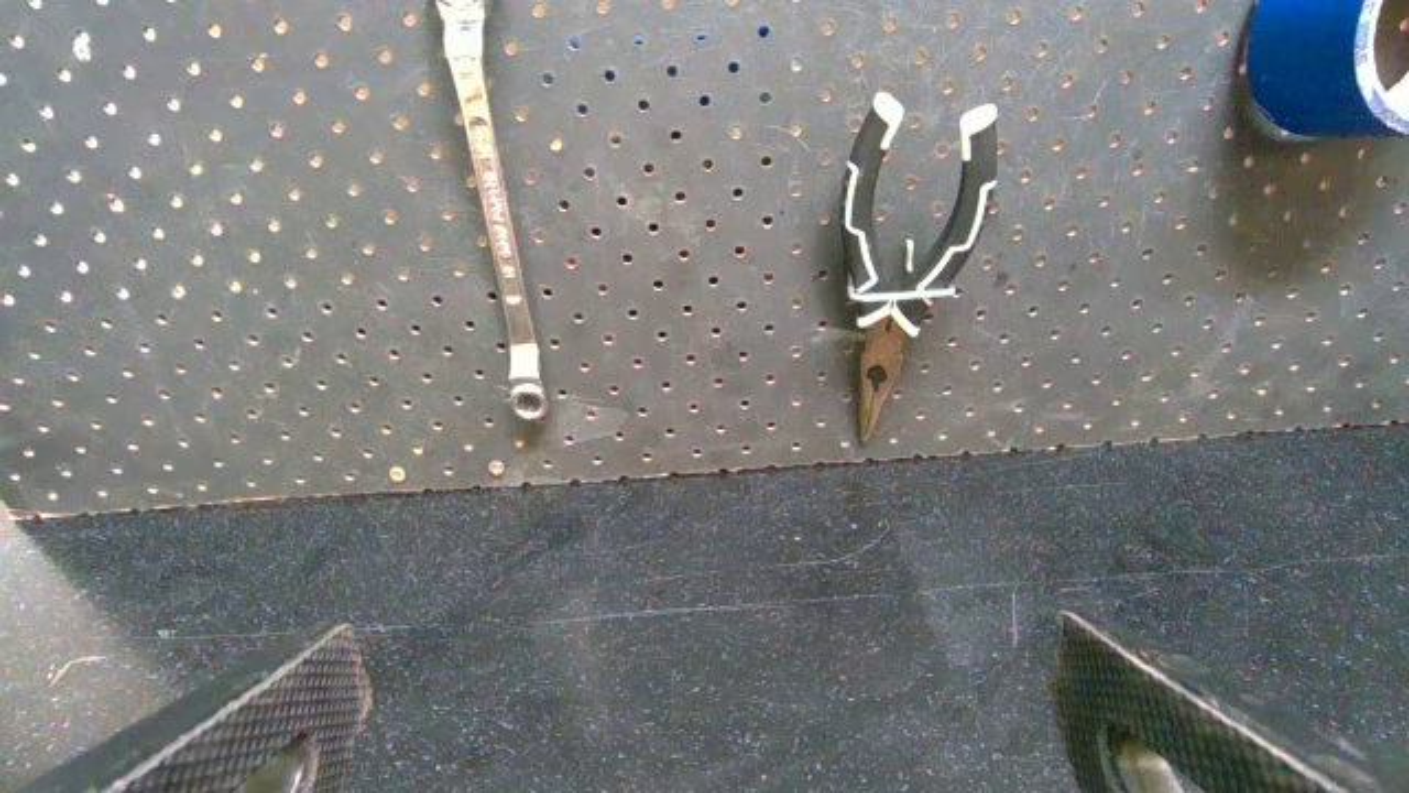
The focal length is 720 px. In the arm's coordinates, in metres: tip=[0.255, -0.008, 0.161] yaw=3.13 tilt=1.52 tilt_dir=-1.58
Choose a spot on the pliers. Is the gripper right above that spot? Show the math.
Pliers: pixel (892, 289)
Going straight down, the gripper lands: below the image
Offset right in the image ≈ 0.077 m
Offset up in the image ≈ 0.250 m
Image right, in the arm's axes = (cos(yaw), sin(yaw)) = (cos(3.13), sin(3.13)) = (-1.000, 0.012)
Image up, in the arm's axes = (-sin(yaw), cos(yaw)) = (-0.012, -1.000)
Move = offset right · image right + offset up · image up = 0.077 · (-1.000, 0.012) + 0.250 · (-0.012, -1.000) = (-0.080, -0.249) m
New position = tip + move = (0.255, -0.008) + (-0.080, -0.249) = (0.175, -0.257) m
Distance to move = √((-0.080)² + (-0.249)²) = 0.262 m
Lined up (within 0.02 m)? 0.262 ≥ 0.02, so no
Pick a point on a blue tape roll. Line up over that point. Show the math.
Blue tape roll: pixel (1328, 45)
Going straight down, the gripper lands: below the image
Offset right in the image ≈ 0.231 m
Offset up in the image ≈ 0.252 m
Image right, in the arm's axes = (cos(yaw), sin(yaw)) = (cos(3.13), sin(3.13)) = (-1.000, 0.012)
Image up, in the arm's axes = (-sin(yaw), cos(yaw)) = (-0.012, -1.000)
Move = offset right · image right + offset up · image up = 0.231 · (-1.000, 0.012) + 0.252 · (-0.012, -1.000) = (-0.234, -0.249) m
New position = tip + move = (0.255, -0.008) + (-0.234, -0.249) = (0.021, -0.257) m
Distance to move = √((-0.234)² + (-0.249)²) = 0.342 m
Lined up already (within 0.02 m)? 0.342 ≥ 0.02, so no
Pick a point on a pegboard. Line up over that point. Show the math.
Pegboard: pixel (252, 322)
Going straight down, the gripper lands: below the image
Offset right in the image ≈ -0.224 m
Offset up in the image ≈ 0.229 m
Image right, in the arm's axes = (cos(yaw), sin(yaw)) = (cos(3.13), sin(3.13)) = (-1.000, 0.012)
Image up, in the arm's axes = (-sin(yaw), cos(yaw)) = (-0.012, -1.000)
Move = offset right · image right + offset up · image up = -0.224 · (-1.000, 0.012) + 0.229 · (-0.012, -1.000) = (0.221, -0.232) m
New position = tip + move = (0.255, -0.008) + (0.221, -0.232) = (0.476, -0.240) m
Distance to move = √(0.221² + (-0.232)²) = 0.320 m
Lined up already (within 0.02 m)? 0.320 ≥ 0.02, so no
